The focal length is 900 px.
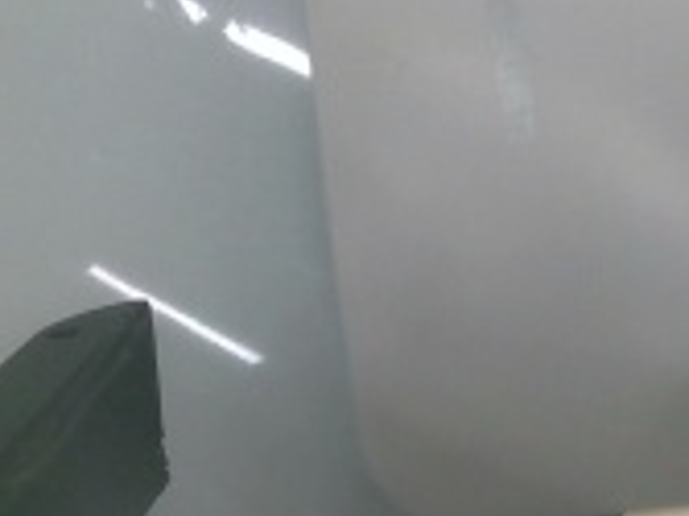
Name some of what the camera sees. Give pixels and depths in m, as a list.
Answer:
- white eraser [521, 171]: 0.144 m

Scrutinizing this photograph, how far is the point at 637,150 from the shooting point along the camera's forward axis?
0.141 metres

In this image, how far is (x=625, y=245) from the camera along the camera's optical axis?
139 millimetres

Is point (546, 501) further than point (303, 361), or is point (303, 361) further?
point (303, 361)

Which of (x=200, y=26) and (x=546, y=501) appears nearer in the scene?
(x=546, y=501)

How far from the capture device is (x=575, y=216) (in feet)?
0.463

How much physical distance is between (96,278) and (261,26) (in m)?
0.058

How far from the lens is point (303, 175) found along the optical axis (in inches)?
6.69

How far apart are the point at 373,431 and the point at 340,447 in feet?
0.042

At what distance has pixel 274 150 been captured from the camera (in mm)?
172

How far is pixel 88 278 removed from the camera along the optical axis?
0.582 ft

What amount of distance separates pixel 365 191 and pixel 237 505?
2.39 inches

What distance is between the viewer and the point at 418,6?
0.155 m

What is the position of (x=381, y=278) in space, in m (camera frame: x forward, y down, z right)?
(0.149, 0.003, 0.007)

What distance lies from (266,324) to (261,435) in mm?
20

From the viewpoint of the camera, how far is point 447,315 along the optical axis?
5.73 inches

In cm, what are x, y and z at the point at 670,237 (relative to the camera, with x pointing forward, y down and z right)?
(13.7, -0.3, 5.1)
